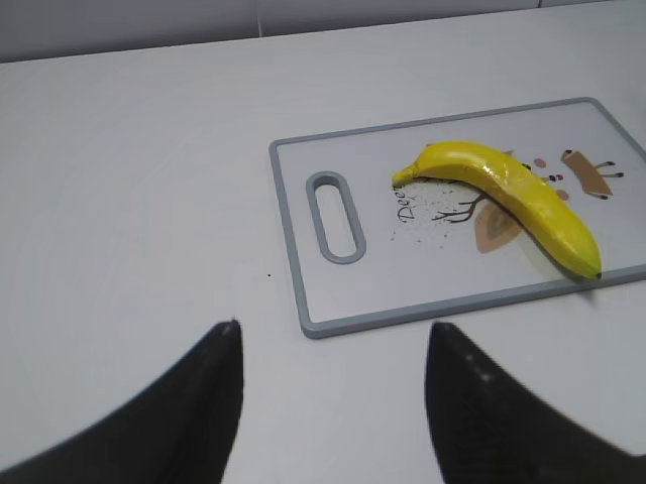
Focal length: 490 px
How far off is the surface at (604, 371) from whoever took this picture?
Approximately 35.2 cm.
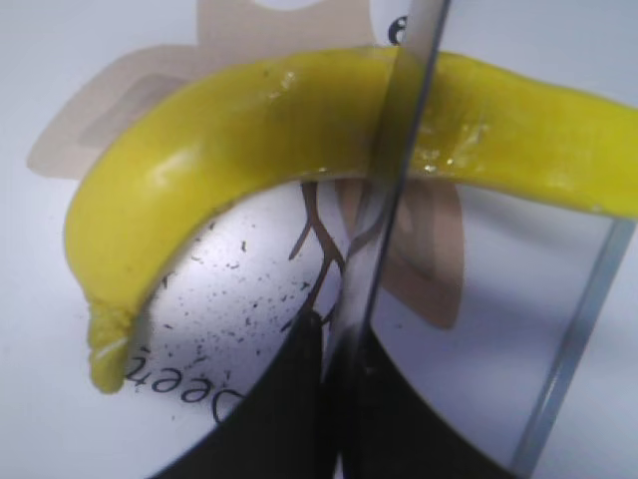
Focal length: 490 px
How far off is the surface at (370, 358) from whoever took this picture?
Approximately 9.5 cm.
